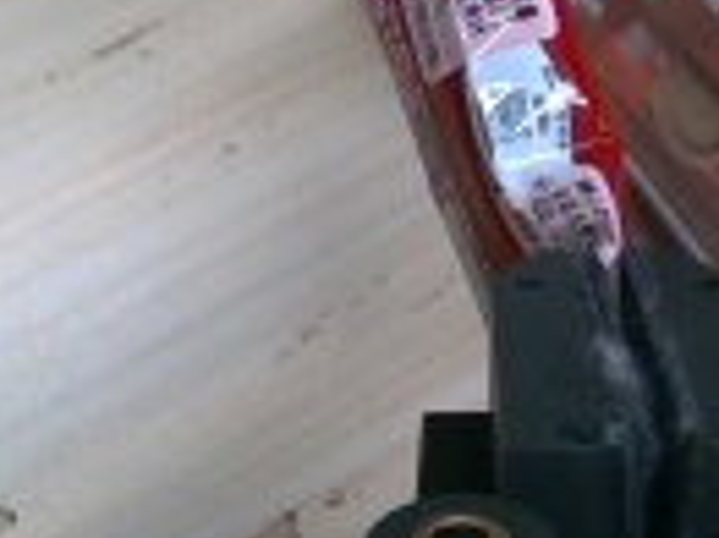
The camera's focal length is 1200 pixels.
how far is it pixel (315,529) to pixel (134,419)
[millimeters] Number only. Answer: 29
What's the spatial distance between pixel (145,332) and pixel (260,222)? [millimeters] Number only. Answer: 24
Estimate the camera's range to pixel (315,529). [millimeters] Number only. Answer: 165
